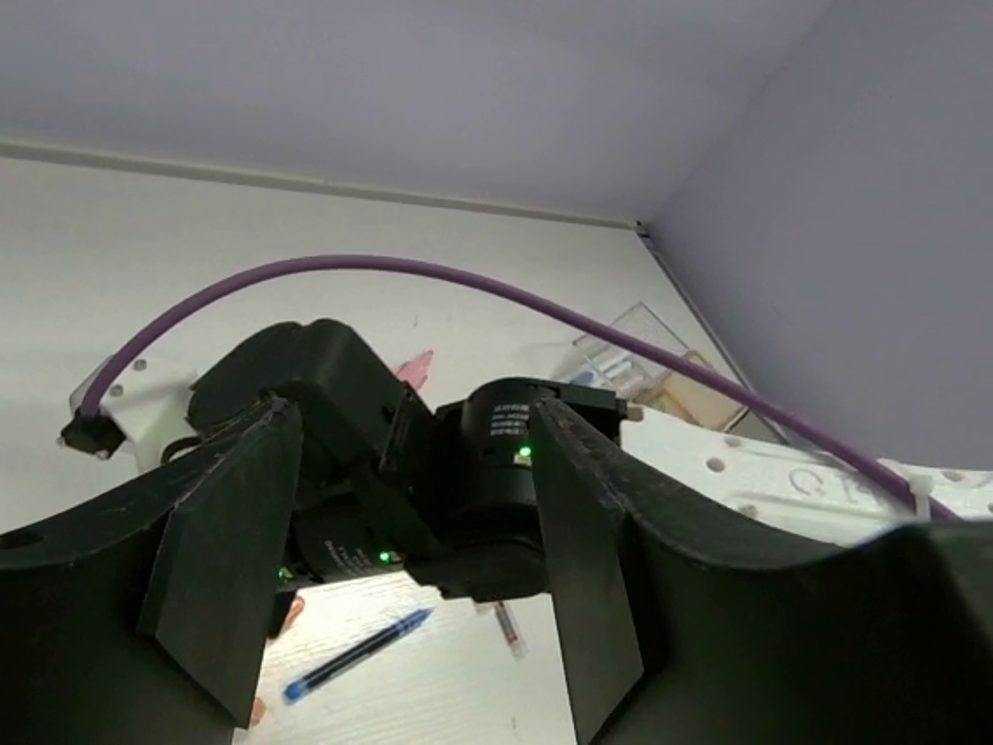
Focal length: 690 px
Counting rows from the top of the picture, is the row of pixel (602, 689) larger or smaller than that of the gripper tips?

larger

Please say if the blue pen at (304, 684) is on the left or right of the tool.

left

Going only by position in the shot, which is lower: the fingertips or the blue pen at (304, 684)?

the blue pen at (304, 684)

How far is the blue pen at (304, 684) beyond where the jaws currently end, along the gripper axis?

roughly 0.017 metres

